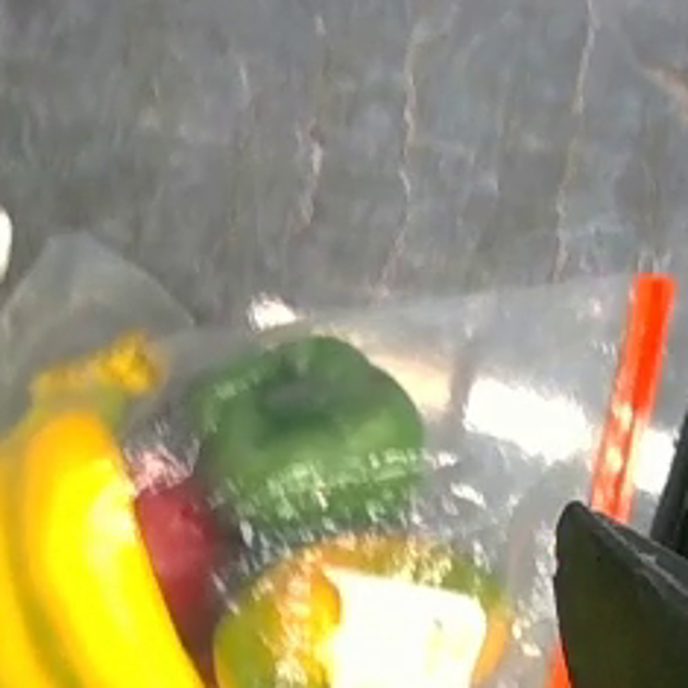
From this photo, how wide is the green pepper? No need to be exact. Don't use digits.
Seven centimetres.
